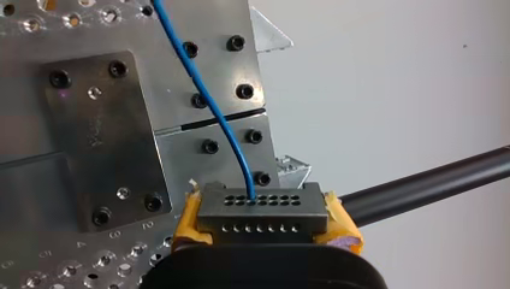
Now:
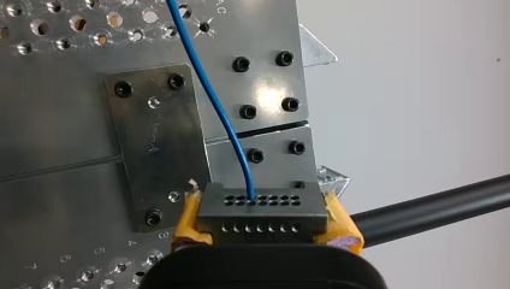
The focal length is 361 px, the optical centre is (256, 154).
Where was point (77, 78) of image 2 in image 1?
[8, 69]
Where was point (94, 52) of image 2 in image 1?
[25, 39]
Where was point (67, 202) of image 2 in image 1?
[5, 204]
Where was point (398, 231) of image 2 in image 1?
[363, 217]
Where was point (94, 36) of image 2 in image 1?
[24, 22]
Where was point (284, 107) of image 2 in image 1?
[238, 95]
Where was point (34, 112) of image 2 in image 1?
out of view
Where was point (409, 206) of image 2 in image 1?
[373, 191]
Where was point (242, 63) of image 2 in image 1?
[190, 48]
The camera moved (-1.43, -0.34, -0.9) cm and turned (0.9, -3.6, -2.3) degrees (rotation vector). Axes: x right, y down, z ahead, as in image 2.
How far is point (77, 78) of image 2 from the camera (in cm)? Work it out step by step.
Same point in image 1: (8, 69)
Lens distortion: small
With the camera's turn undone = (8, 69) rotated by (-0.9, 3.6, 2.3) degrees = (44, 69)
Shift in x = 44 − 77 = -33 px
Pixels from centre = 44 − 256 = -212 px
Depth = (focal length × move right − pixels from centre × move ahead) ÷ shift = (361 × (-1.43) − (-212) × (-0.9)) ÷ (-33) = (-516.23 − 190.8) ÷ (-33) = -707.03 ÷ (-33) = 21.4 cm
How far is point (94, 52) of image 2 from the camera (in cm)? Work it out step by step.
Same point in image 1: (25, 39)
Lens distortion: small
With the camera's turn undone = (25, 39) rotated by (-0.9, 3.6, 2.3) degrees = (61, 41)
Shift in x = 61 − 94 = -33 px
Pixels from centre = 61 − 256 = -195 px
Depth = (focal length × move right − pixels from centre × move ahead) ÷ shift = (361 × (-1.43) − (-195) × (-0.9)) ÷ (-33) = (-516.23 − 175.5) ÷ (-33) = -691.73 ÷ (-33) = 21.0 cm
